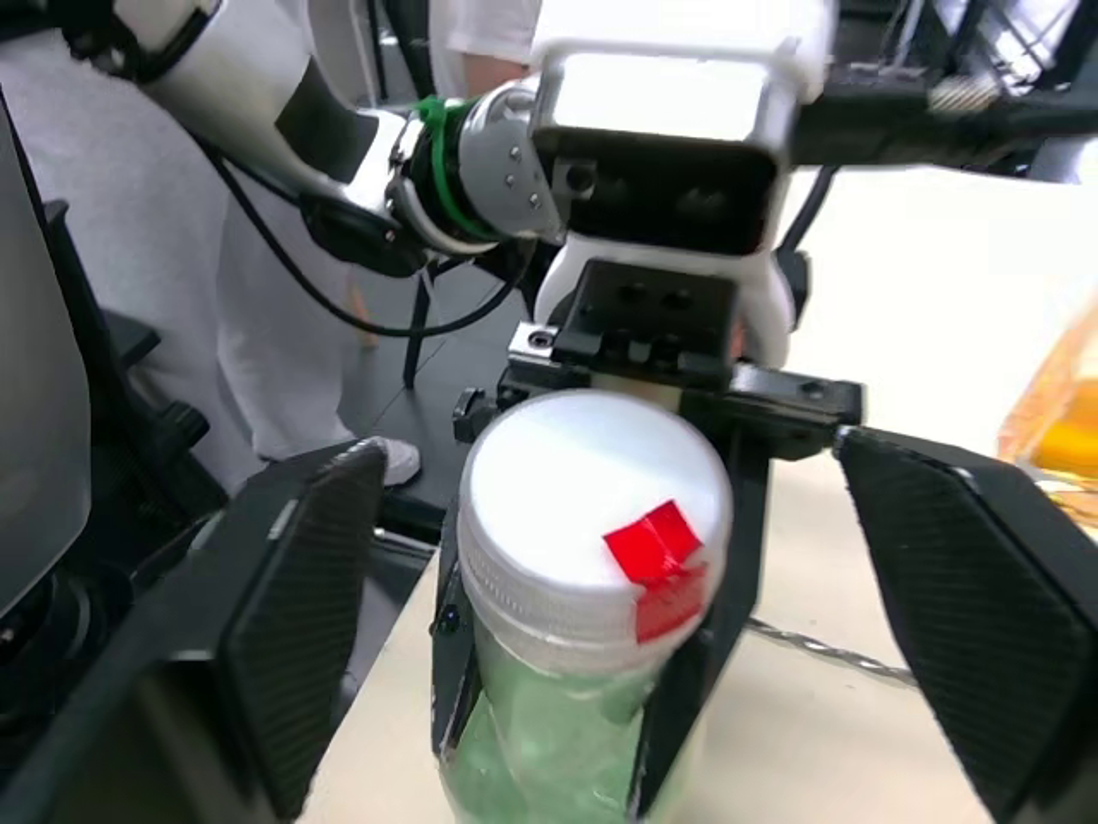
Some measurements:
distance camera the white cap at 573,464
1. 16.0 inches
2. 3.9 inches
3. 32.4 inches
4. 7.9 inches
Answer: 2.
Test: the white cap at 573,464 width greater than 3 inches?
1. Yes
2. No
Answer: 2.
